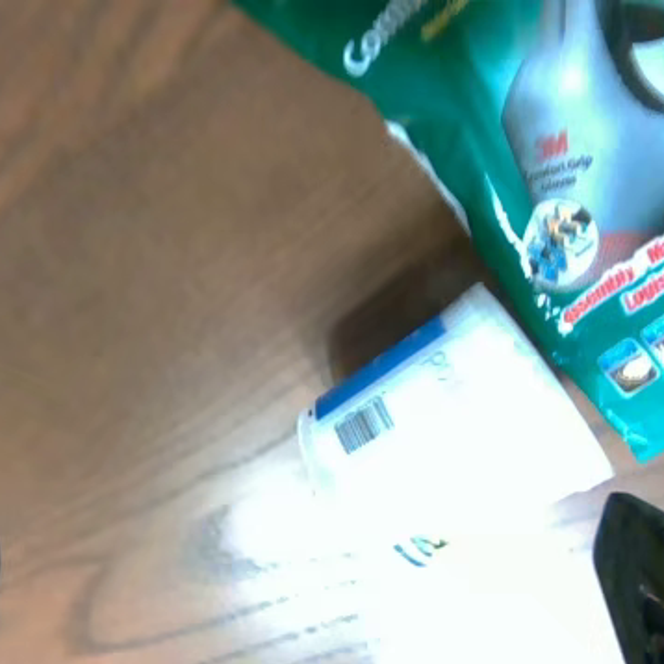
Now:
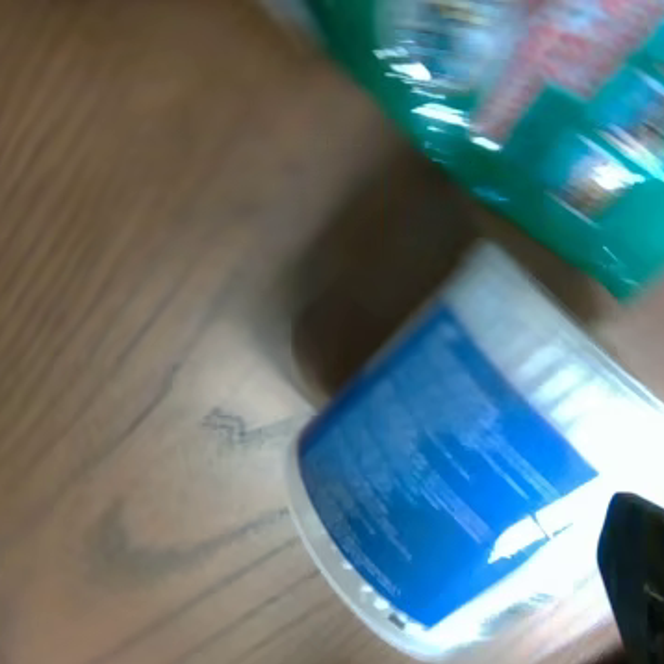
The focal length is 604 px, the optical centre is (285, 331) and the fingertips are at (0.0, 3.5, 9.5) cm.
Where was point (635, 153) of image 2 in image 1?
[662, 354]
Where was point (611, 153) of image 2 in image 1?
[647, 352]
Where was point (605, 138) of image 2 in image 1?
[645, 343]
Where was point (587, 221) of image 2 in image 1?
[622, 393]
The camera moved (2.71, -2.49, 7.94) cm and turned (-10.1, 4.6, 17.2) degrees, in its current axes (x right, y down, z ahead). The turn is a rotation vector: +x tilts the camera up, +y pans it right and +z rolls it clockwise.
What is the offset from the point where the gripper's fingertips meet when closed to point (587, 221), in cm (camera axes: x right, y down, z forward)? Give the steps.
Same point in image 1: (622, 393)
Lens distortion: small, but the point shifts too little to triangulate reliably
Depth by eye ≈ 15.7 cm
Right of the camera = (x - centre x) × depth / focal length = (587 - 285) × 15.7 / 604 = 7.8 cm
Down from the camera = (y - centre y) × depth / focal length = (221 - 331) × 15.7 / 604 = -2.9 cm
From the fingertips = (right, down, depth) - fingertips = (7.8, -2.9, 15.7) - (0.0, 3.5, 9.5) = (7.8, -6.4, 6.2) cm
Between the fingers? no
